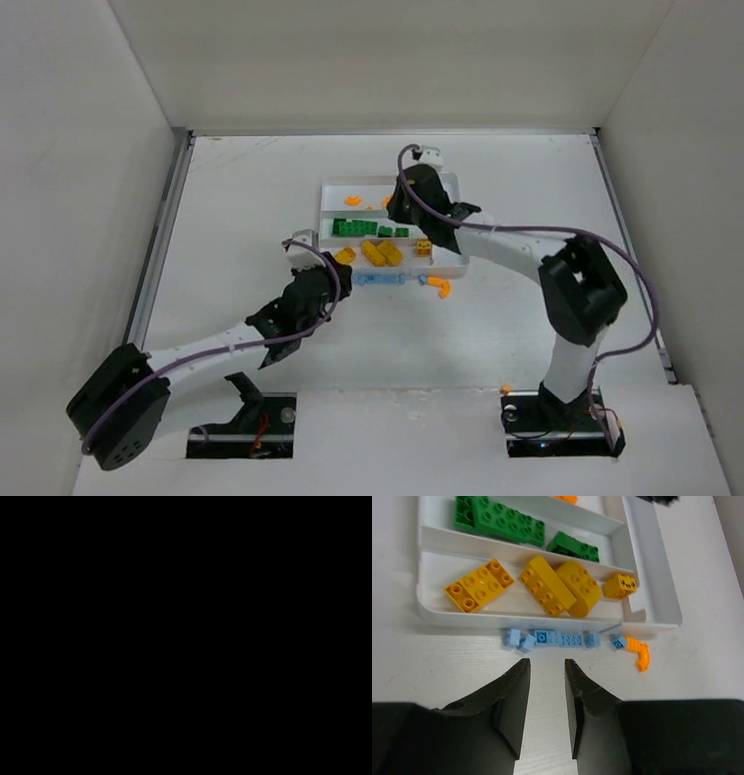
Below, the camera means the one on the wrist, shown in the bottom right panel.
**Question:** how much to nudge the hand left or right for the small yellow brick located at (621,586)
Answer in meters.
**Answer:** 0.088m to the right.

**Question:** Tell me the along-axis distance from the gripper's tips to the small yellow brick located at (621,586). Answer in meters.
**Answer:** 0.159m.

